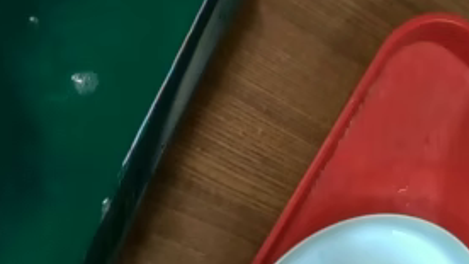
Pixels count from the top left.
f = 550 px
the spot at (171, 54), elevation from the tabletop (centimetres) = 0.0
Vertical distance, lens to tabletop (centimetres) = 29.2
